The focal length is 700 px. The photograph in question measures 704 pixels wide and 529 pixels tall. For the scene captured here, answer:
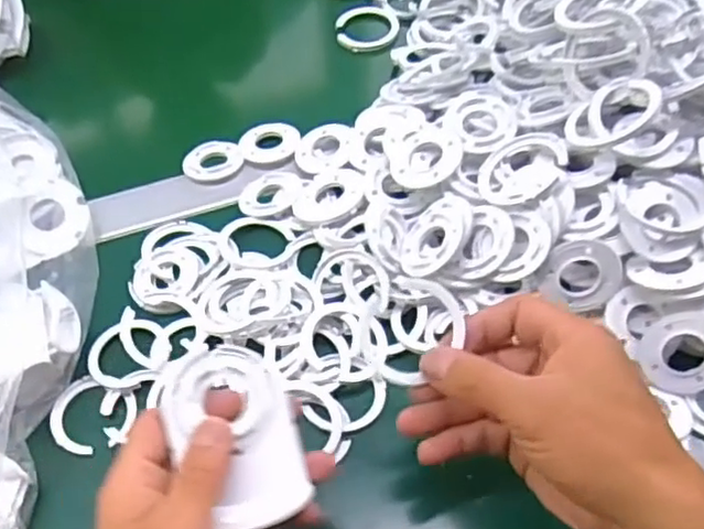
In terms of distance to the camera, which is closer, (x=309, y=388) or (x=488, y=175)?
(x=309, y=388)

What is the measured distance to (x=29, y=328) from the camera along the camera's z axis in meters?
0.42

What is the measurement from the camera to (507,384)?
1.010ft

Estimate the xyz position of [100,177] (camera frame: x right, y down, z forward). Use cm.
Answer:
(-38.6, -12.6, 107.2)

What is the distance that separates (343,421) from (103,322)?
0.17 m

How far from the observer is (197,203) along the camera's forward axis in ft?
1.65

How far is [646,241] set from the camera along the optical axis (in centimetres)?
41.2

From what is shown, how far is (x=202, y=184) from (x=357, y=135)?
115 millimetres

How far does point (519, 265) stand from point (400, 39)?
272 mm

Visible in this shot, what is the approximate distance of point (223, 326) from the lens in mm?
418

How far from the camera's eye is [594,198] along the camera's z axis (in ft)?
1.42

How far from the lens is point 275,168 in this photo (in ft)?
1.69

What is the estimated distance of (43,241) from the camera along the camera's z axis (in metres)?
0.46

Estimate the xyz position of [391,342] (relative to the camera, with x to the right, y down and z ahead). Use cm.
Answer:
(2.2, 4.8, 41.8)

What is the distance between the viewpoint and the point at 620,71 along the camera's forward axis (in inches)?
18.73

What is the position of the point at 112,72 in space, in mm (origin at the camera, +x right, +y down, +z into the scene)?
(-340, -262, 1016)

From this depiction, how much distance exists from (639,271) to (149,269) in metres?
0.30

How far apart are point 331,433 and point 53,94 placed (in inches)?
31.07

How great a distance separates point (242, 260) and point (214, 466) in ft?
0.61
